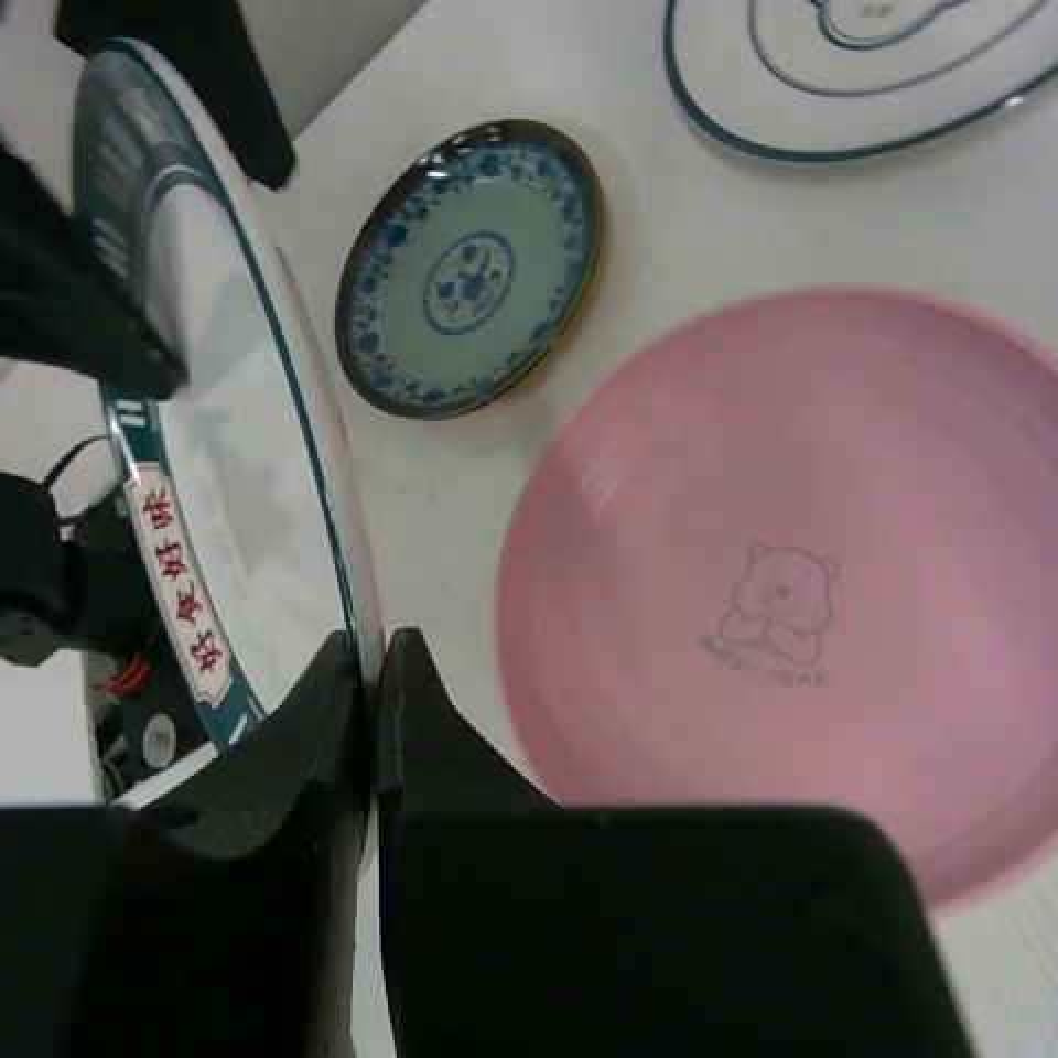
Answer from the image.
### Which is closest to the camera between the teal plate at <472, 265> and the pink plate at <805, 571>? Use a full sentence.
Between the teal plate at <472, 265> and the pink plate at <805, 571>, the one that comes first in depth is the pink plate.

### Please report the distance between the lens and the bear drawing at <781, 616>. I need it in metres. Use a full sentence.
The distance between the lens and the bear drawing at <781, 616> is 0.291 m.

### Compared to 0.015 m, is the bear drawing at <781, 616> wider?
yes

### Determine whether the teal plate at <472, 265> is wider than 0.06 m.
yes

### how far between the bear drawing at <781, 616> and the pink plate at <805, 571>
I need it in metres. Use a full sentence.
The straight-line distance between the bear drawing at <781, 616> and the pink plate at <805, 571> is 0.017 m.

